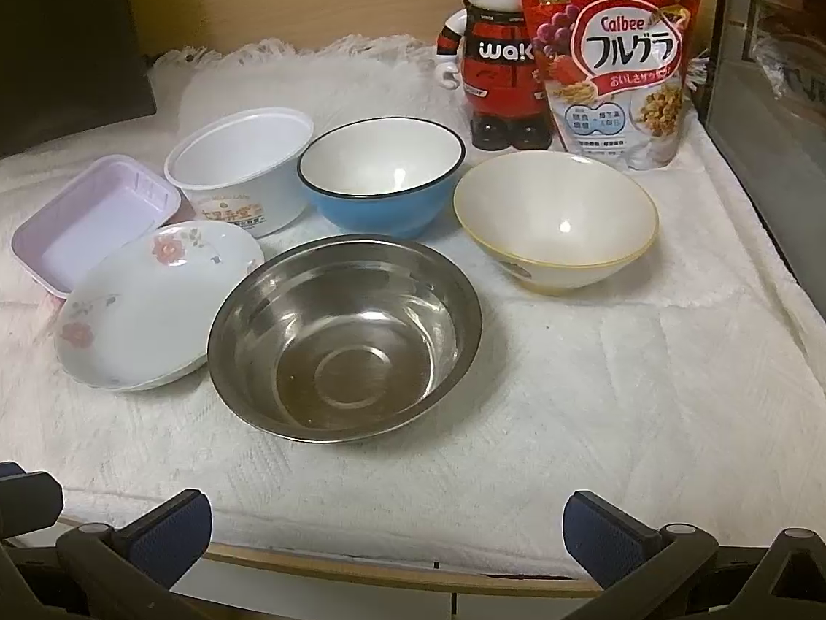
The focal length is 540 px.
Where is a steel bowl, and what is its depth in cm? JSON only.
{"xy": [343, 339], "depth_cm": 39.5}
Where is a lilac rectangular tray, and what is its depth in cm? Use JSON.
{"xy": [116, 201], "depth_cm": 52.4}
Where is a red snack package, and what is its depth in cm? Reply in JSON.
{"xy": [611, 6], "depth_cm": 41.0}
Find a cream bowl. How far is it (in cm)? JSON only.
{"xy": [562, 220], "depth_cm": 43.3}
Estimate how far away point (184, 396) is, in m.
0.375
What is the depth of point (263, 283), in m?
0.376
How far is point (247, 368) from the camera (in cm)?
35.5
